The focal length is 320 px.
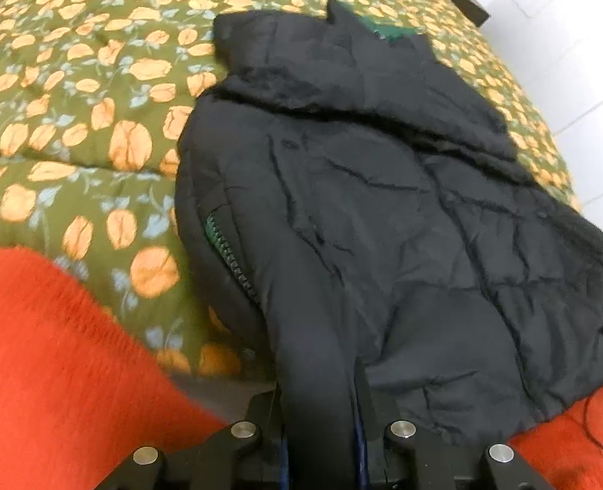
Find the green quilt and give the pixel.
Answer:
[34,111]

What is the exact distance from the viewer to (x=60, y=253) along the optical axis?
0.635 ft

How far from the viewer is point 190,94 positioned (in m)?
0.304

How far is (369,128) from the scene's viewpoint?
10.89 inches

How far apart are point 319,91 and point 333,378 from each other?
25.9 centimetres

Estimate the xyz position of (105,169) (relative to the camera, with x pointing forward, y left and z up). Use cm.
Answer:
(25.0, 17.6, 7.3)

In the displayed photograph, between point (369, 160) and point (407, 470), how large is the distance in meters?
0.228

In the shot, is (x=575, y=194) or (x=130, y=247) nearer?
(x=130, y=247)

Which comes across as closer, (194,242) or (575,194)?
(194,242)

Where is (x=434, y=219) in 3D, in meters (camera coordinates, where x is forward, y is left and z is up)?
(0.247, -0.106, 0.023)

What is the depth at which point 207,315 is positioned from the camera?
22.9 centimetres

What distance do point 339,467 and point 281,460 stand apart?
1.7 centimetres

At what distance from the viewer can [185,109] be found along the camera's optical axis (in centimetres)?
29.5

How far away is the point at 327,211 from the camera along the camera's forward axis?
21.0cm

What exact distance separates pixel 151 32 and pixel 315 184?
0.333m

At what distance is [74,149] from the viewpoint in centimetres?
24.0

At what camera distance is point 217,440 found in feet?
0.215

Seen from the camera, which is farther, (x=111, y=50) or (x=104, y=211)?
(x=111, y=50)
